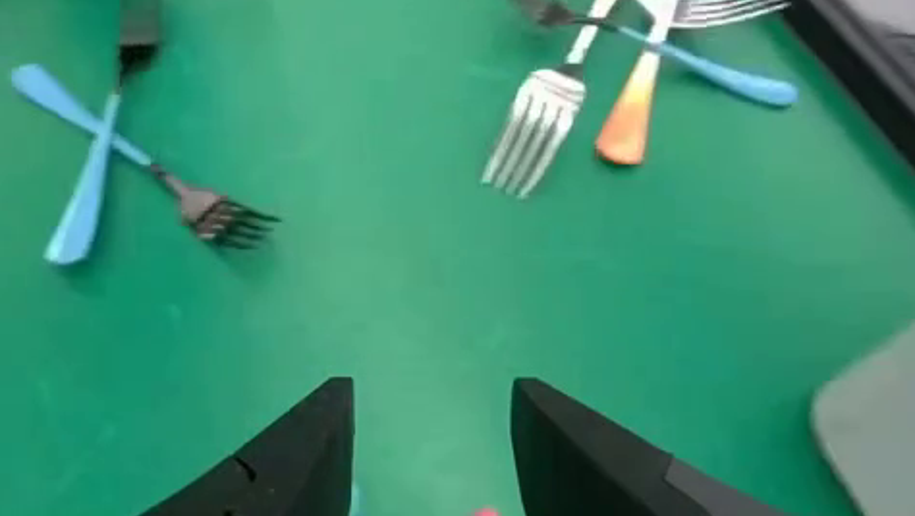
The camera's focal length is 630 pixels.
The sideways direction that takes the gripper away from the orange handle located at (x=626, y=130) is left.
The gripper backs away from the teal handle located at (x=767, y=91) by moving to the left.
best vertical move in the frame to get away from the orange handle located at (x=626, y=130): down
